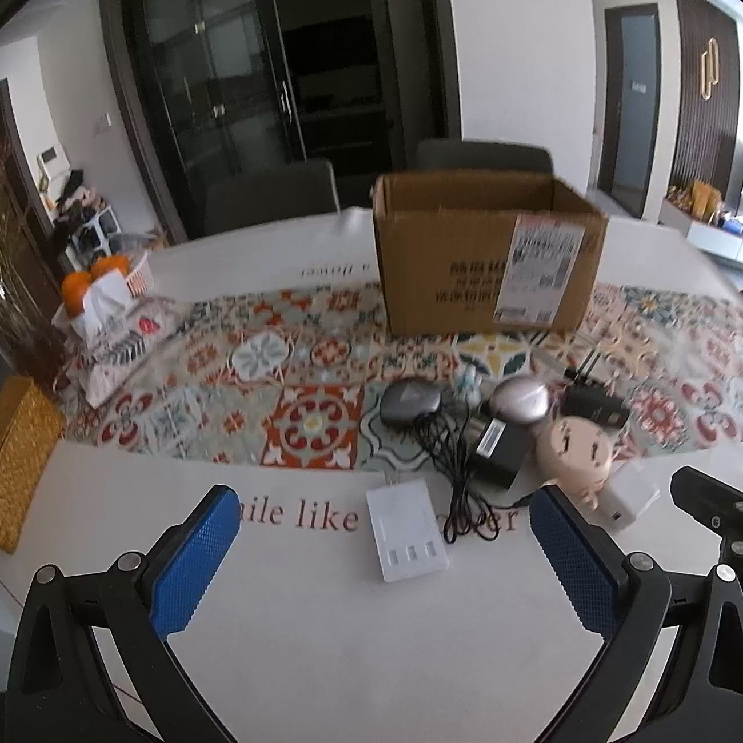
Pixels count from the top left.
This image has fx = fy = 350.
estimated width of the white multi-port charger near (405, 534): 5 cm
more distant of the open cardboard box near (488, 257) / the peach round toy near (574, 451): The open cardboard box
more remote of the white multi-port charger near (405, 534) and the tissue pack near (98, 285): The tissue pack
